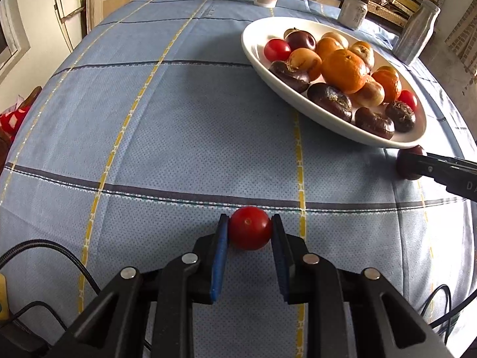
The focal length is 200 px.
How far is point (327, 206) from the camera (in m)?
0.148
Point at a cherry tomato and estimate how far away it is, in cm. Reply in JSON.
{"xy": [406, 96], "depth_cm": 18.9}
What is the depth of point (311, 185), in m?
0.154
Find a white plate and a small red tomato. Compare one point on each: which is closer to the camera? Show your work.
White plate: at (262, 30), depth ≈ 22.0 cm
Small red tomato: at (249, 225), depth ≈ 11.0 cm
Compare the depths: 11.0 < 22.0
Closer: small red tomato
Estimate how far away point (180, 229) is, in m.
0.126
